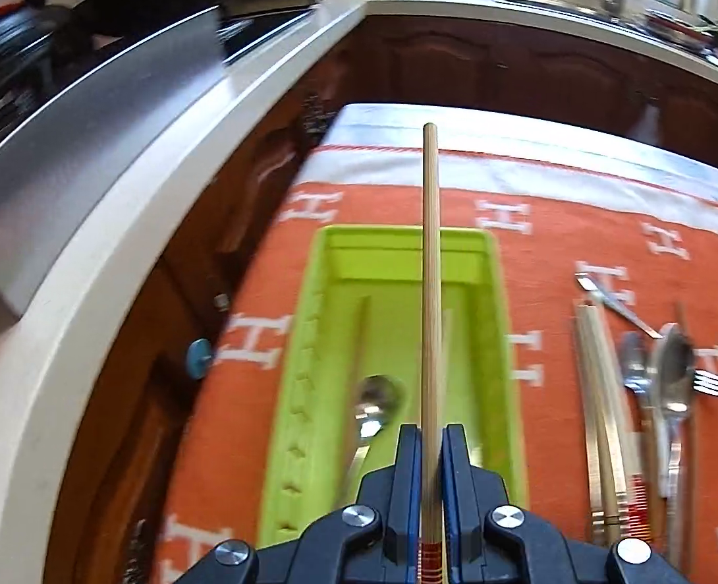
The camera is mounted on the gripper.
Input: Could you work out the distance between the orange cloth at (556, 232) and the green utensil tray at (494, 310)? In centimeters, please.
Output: Straight line: 15.6 centimeters.
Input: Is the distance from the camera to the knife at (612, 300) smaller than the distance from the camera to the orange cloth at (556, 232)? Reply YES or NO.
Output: YES
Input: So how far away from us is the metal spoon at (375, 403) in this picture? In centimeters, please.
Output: About 22.9 centimeters.
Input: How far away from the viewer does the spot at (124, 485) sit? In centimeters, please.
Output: Looks like 24.3 centimeters.
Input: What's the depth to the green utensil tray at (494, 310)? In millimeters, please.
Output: Looks like 228 millimeters.
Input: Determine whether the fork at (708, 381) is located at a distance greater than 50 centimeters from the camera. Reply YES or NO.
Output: NO
